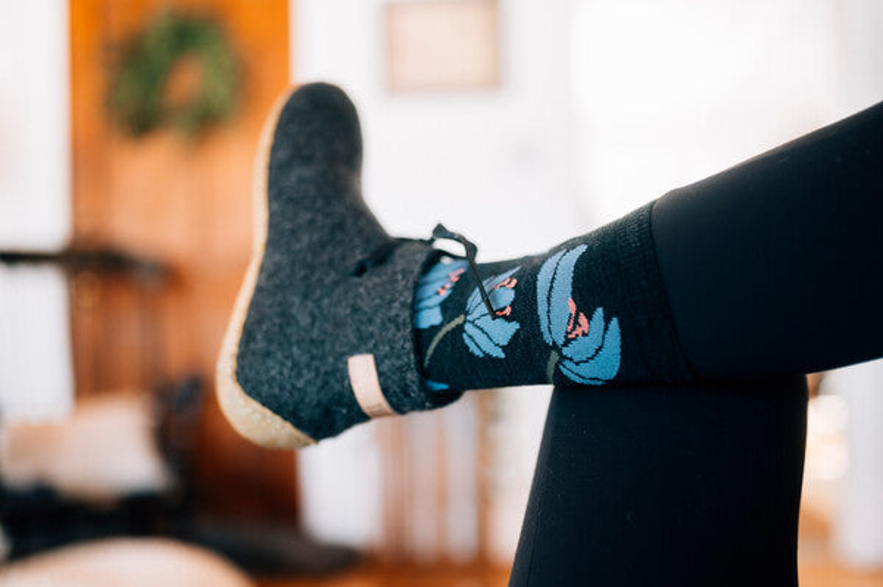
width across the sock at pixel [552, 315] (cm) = 8.4
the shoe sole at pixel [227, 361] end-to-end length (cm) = 29.3
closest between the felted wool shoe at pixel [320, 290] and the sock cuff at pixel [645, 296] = sock cuff
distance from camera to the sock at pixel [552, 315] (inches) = 18.8
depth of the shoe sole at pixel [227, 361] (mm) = 633
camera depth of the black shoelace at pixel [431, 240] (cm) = 59.5
